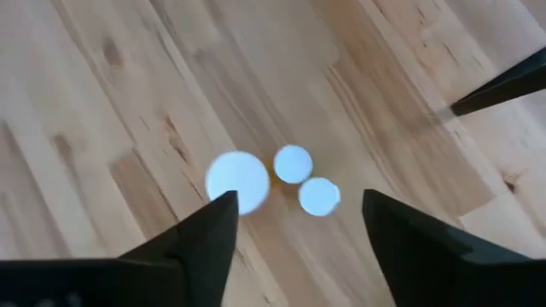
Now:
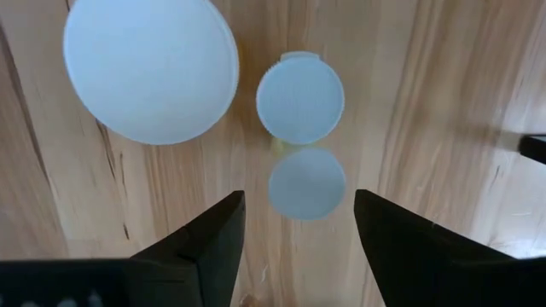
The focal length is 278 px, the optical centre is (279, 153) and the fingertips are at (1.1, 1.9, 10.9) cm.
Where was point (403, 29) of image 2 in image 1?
[339, 108]
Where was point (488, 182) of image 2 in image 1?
[458, 142]
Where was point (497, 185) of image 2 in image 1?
[466, 140]
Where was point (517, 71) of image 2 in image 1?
[411, 82]
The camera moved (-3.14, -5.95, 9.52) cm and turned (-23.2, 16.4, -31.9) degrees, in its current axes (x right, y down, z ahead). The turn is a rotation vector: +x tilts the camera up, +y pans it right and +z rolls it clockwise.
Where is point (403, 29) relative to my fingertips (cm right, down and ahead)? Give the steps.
Same point in image 1: (339, 108)
Lens distortion: small
Without the rotation = (339, 108) rotated by (23.2, -16.4, 31.9) degrees = (314, 9)
Disparity in x = 314 - 403 = -89 px
Pixels from centre = 314 - 279 = 35 px
Depth = (focal length × move right - pixels from centre × move ahead) / disparity = (278 × (-3.14) - 35 × 9.52) / (-89) = (-872.92 - 333.2) / (-89) = -1206.12 / (-89) = 13.6 cm
Right of the camera = (x - centre x) × depth / focal length = (403 - 279) × 13.6 / 278 = 6.1 cm
Down from the camera = (y - centre y) × depth / focal length = (29 - 153) × 13.6 / 278 = -6.1 cm
From the fingertips = (right, down, depth) - fingertips = (6.1, -6.1, 13.6) - (1.1, 1.9, 10.9) = (5.0, -8.0, 2.7) cm
Is that point where the fingertips would close? no
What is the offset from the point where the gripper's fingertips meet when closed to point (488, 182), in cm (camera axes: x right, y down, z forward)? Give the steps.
Same point in image 1: (458, 142)
Lens distortion: small
Without the rotation = (458, 142) rotated by (23.2, -16.4, 31.9) degrees = (378, 107)
Disparity in x = 378 - 488 = -110 px
Pixels from centre = 378 - 279 = 99 px
Depth = (focal length × move right - pixels from centre × move ahead) / disparity = (278 × (-3.14) - 99 × 9.52) / (-110) = (-872.92 - 942.48) / (-110) = -1815.4 / (-110) = 16.5 cm
Right of the camera ≈ 12.6 cm
Down from the camera ≈ 1.8 cm
From the fingertips = (right, down, depth) - fingertips = (12.6, 1.8, 16.5) - (1.1, 1.9, 10.9) = (11.5, -0.1, 5.6) cm
Is that point where the fingertips would close? no
